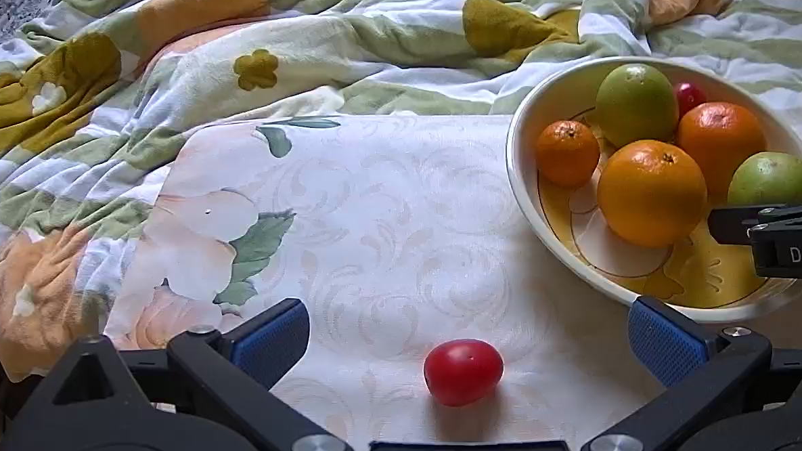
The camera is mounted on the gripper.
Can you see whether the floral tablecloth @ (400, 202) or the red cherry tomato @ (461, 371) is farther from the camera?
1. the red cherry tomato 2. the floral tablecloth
2
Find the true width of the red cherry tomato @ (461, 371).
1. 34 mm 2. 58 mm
1
